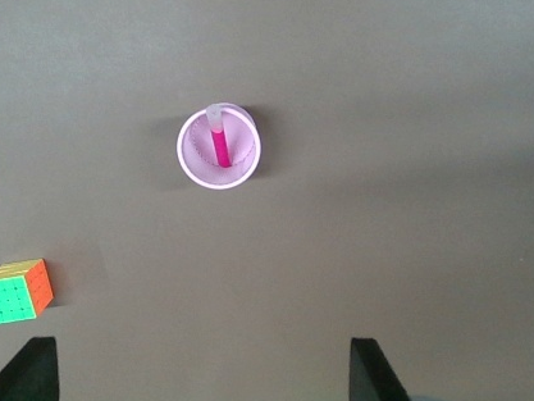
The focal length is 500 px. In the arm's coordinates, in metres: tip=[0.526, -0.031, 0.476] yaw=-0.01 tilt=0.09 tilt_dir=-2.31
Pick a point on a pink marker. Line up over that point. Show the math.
Pink marker: pixel (213, 112)
Going straight down, the gripper lands at: (250, 170)
Offset right in the image ≈ -0.038 m
Offset up in the image ≈ 0.078 m
Image right, in the arm's axes = (cos(yaw), sin(yaw)) = (cos(-0.01), sin(-0.01)) = (1.000, -0.010)
Image up, in the arm's axes = (-sin(yaw), cos(yaw)) = (0.010, 1.000)
Move = offset right * image right + offset up * image up = -0.038 * (1.000, -0.010) + 0.078 * (0.010, 1.000) = (-0.037, 0.078) m
Goal = tip + move = (0.526, -0.031) + (-0.037, 0.078) = (0.489, 0.047) m
Length of the move = sqrt((-0.037)^2 + 0.078^2) = 0.086 m
Already lined up (within 0.02 m)? 0.086 >= 0.02, so no
